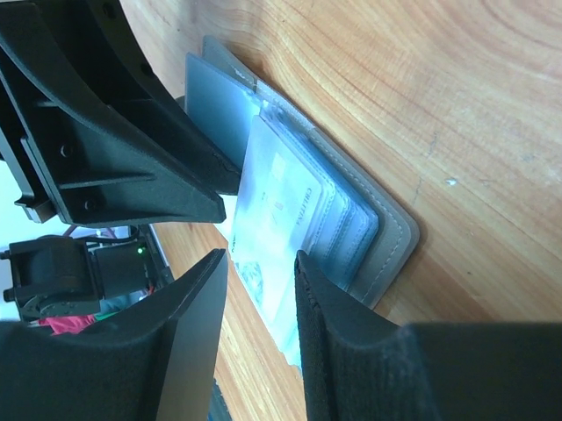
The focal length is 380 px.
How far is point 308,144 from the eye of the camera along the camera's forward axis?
0.480 feet

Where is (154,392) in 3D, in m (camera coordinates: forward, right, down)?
(0.062, -0.021, 0.030)

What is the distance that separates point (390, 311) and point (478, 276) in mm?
38

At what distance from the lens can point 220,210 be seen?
0.173m

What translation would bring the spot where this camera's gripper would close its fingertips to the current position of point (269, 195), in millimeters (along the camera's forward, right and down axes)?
(16, 4, -25)

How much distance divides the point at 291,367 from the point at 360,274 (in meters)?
0.097

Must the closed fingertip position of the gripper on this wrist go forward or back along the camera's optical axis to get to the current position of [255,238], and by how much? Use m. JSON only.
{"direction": "forward", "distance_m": 0.034}

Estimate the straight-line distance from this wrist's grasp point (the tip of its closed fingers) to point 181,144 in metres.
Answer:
0.076

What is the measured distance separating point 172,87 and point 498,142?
0.850ft

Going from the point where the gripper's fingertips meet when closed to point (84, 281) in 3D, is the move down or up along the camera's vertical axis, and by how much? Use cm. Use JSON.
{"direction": "down", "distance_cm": 5.9}

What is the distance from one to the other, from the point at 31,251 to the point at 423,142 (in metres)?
0.420

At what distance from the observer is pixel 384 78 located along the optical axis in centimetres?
11.4

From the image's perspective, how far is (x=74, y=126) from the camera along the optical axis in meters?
0.174

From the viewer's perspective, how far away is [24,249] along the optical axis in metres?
0.390

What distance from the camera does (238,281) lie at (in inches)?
9.77

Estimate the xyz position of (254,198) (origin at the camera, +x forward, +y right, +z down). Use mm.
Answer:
(176, -13, -5)

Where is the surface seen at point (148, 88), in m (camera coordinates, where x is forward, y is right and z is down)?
(0.185, -0.066, -0.061)

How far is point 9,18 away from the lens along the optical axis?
0.143m

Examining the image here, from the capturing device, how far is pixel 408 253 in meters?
0.117

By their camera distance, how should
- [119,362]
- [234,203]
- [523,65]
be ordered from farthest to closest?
[234,203]
[523,65]
[119,362]

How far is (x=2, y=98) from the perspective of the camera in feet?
0.548

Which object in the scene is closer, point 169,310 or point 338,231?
point 169,310

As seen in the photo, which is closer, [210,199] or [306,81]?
[306,81]

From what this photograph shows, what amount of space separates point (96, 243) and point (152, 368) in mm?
434

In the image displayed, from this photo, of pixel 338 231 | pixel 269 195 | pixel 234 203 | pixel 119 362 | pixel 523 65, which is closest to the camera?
pixel 119 362

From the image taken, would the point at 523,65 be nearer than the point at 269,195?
Yes

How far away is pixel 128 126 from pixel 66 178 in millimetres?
43
